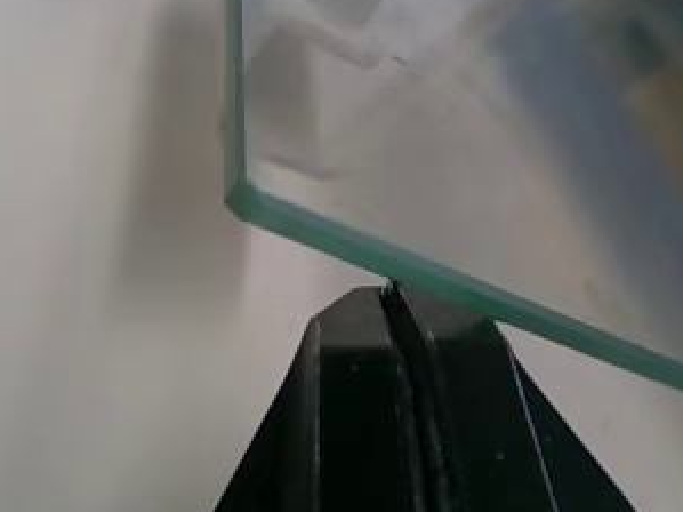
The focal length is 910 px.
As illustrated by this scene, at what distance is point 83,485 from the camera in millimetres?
135

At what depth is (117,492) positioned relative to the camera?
136 mm

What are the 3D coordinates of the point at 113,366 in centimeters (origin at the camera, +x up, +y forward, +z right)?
(-1.9, 15.5, -3.9)

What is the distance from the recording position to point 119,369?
0.155 metres

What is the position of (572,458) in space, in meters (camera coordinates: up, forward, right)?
(-0.015, 0.068, 0.017)

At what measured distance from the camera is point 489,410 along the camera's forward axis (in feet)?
0.225

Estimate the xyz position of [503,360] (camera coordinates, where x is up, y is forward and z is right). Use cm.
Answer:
(-0.8, 7.4, 1.3)

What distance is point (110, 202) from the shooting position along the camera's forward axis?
189mm

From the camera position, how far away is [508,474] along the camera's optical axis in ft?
0.210

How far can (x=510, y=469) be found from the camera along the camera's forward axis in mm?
64

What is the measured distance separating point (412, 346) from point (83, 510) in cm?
7.7

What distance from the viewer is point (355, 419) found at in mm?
67

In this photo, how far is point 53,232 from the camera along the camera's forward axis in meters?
0.179
